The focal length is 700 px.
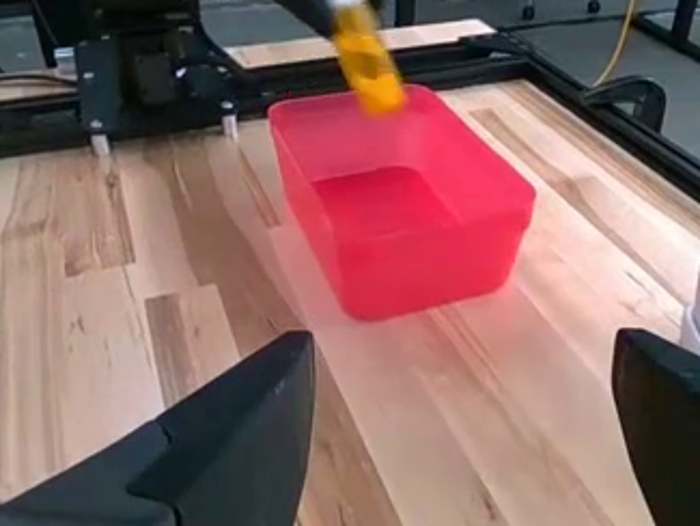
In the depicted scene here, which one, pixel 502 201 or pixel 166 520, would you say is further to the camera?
pixel 502 201

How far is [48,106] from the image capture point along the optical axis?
2.011 ft

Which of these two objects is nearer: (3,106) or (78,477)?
(78,477)

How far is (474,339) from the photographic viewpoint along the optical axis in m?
0.40

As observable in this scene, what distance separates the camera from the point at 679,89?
2.75 m

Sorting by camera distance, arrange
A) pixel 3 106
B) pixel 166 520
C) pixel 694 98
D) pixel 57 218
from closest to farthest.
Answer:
pixel 166 520, pixel 57 218, pixel 3 106, pixel 694 98

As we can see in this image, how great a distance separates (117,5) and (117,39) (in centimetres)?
3.7

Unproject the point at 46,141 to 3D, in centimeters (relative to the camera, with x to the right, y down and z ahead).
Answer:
(-24.4, -9.9, 58.6)

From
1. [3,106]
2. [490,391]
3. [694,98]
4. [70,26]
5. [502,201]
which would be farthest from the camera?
[694,98]

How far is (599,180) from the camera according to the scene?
543 mm

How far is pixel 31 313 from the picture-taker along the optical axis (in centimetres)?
43.1

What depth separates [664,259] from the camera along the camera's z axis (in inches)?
18.06

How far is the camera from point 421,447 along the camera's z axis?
1.130 feet

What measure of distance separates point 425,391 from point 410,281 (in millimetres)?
65

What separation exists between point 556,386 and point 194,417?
325mm

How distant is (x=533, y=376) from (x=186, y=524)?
1.119 feet

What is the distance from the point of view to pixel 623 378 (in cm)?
10.0

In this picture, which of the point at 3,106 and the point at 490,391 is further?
the point at 3,106

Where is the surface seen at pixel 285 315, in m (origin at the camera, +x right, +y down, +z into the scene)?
(-0.037, 0.031, 0.424)

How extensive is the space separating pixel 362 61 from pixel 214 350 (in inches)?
7.09

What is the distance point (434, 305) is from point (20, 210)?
0.31 m

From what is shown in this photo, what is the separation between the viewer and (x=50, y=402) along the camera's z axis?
375mm

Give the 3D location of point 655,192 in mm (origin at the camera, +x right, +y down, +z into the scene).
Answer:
(240, -55, 527)
